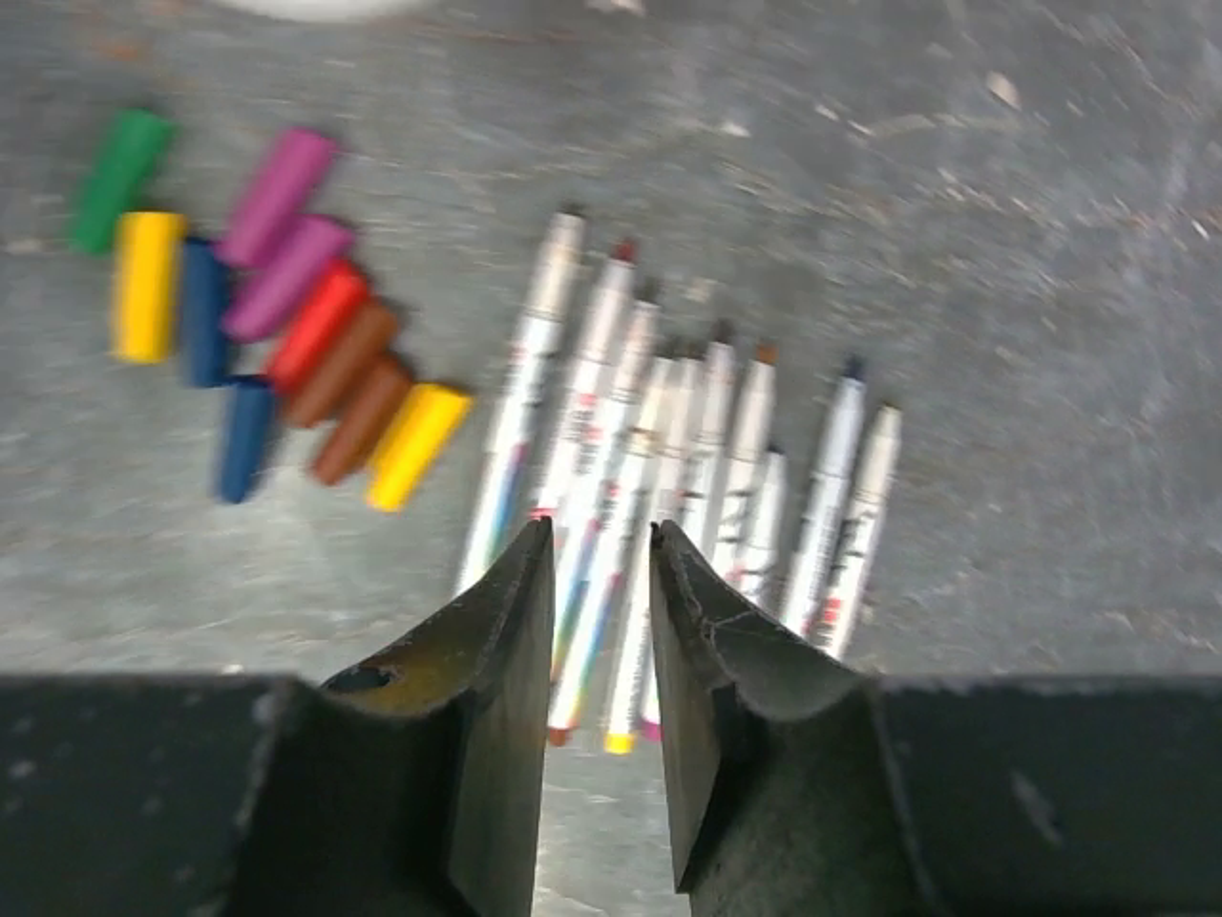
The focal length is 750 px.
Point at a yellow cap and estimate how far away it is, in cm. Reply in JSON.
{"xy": [430, 415], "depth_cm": 21.2}
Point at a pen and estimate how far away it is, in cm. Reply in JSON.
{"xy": [842, 430], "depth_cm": 22.6}
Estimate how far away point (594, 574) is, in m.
0.227
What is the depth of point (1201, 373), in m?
0.230
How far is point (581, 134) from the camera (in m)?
0.206
